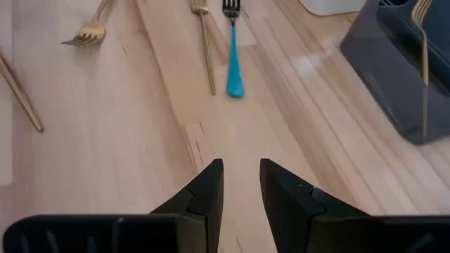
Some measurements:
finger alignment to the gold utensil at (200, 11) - left 44mm, then up 95mm
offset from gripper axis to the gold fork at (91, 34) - left 161mm, then up 65mm
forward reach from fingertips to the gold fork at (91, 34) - 183mm
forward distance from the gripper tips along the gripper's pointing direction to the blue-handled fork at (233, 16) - 264mm
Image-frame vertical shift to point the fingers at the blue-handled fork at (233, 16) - up
